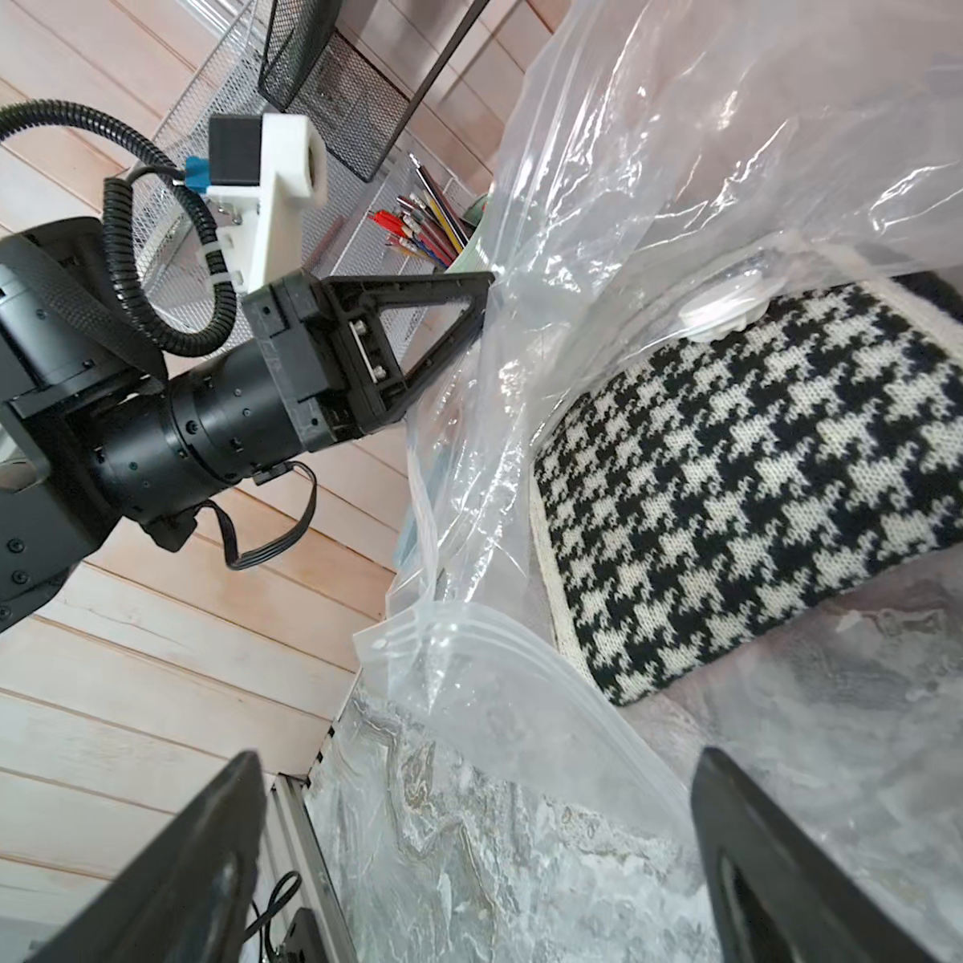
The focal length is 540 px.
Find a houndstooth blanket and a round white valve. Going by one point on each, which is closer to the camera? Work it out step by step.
Houndstooth blanket: pixel (785, 466), depth ≈ 22.2 cm
Round white valve: pixel (722, 309), depth ≈ 26.3 cm
Depths: 22.2 < 26.3
Closer: houndstooth blanket
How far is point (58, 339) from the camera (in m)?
0.219
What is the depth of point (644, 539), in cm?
26.3
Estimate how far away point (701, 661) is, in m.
0.240
